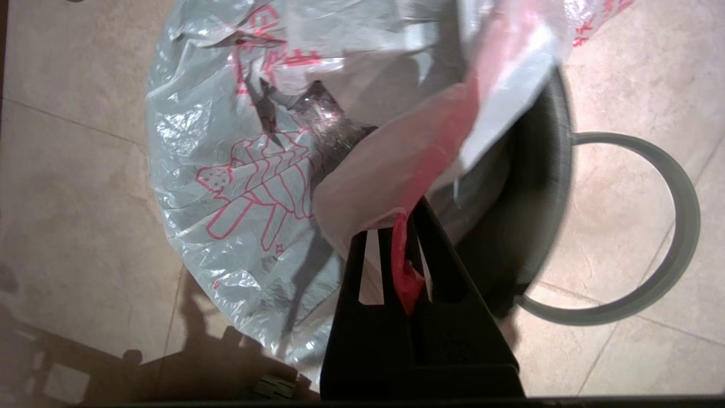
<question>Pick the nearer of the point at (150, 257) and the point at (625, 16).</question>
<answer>The point at (625, 16)</answer>
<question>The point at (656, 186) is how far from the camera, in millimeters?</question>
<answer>Roughly 449 mm</answer>
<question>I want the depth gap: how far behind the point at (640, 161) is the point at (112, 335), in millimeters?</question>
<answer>Roughly 148 mm</answer>
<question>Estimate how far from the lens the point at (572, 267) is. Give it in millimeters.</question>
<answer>Roughly 494 mm</answer>
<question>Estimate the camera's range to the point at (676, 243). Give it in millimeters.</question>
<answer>Roughly 460 mm</answer>
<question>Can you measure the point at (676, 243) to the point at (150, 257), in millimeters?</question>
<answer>Roughly 737 mm</answer>
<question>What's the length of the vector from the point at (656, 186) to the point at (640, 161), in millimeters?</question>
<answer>Roughly 40 mm</answer>
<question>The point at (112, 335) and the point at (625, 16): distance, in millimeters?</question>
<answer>Roughly 845 mm</answer>
